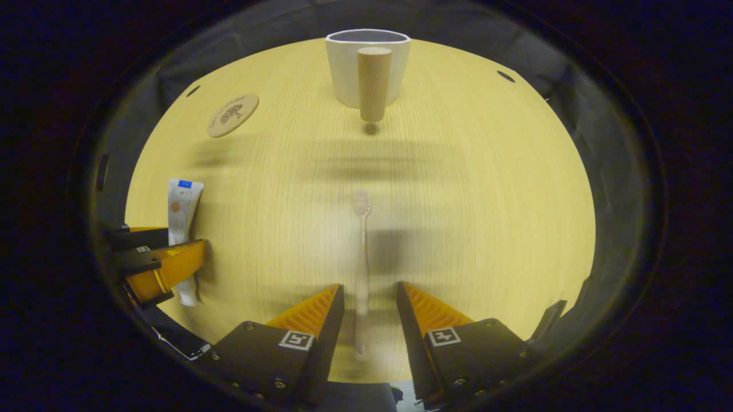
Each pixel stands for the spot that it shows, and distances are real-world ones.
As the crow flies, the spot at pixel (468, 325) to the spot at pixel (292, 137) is 228 mm.
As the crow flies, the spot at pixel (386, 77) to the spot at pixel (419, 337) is 184 mm.
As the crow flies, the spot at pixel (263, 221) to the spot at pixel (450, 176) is 183 mm.
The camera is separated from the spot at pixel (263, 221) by 151 mm.
